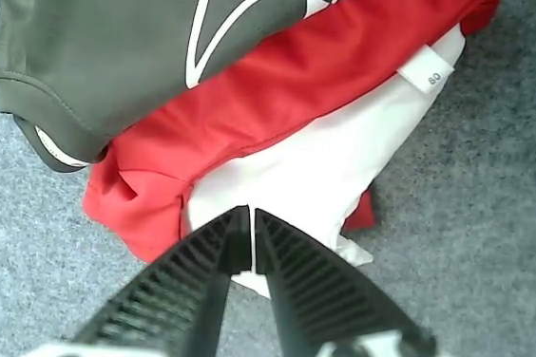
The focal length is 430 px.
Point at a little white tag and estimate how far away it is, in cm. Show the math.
Position in the image: (427, 70)
Opposite edges: (412, 57), (440, 85)
Size in pixels = sqrt((440 - 412)**2 + (85 - 57)**2) = 40 px
Physical size ~ 1.5 cm
Distance from the camera = focal length * physical size / size in pixels = 430 * 1.5 / 40 = 16.1 cm
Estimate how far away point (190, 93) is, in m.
0.18
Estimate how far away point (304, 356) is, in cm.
7.8
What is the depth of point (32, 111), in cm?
19.7
